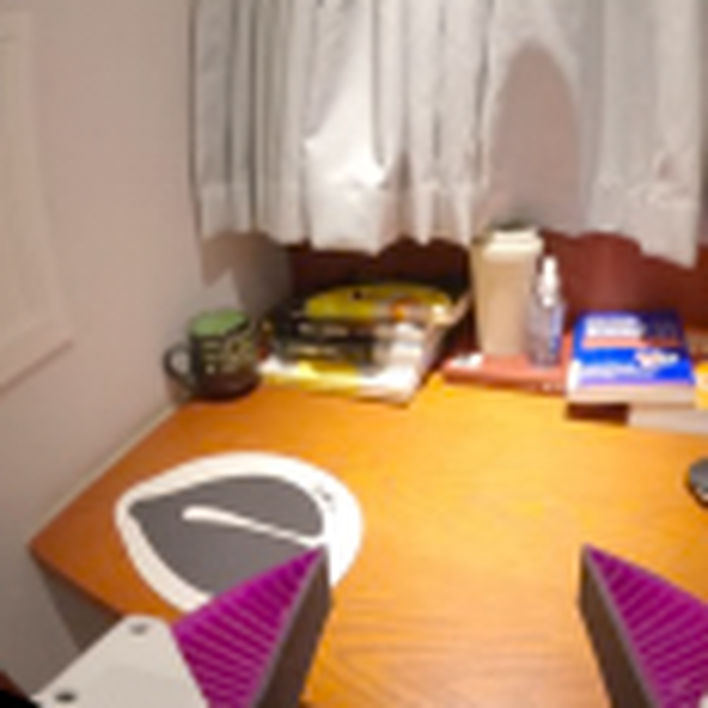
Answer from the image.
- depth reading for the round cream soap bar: Round cream soap bar not found.
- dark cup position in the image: [216, 357]
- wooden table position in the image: [497, 521]
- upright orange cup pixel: No upright orange cup visible.
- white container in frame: Yes.
